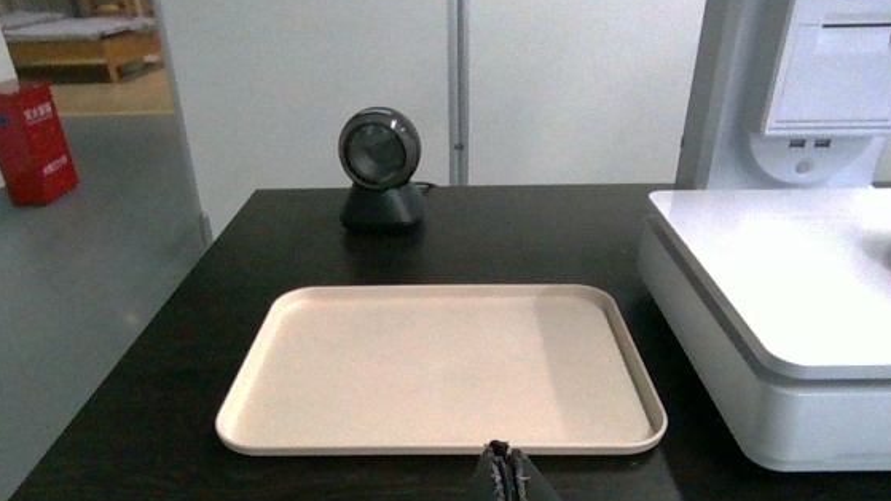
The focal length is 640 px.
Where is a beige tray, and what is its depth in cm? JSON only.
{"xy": [431, 367], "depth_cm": 50.0}
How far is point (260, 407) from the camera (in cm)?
45.9
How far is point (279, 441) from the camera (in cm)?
42.8
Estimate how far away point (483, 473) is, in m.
0.091
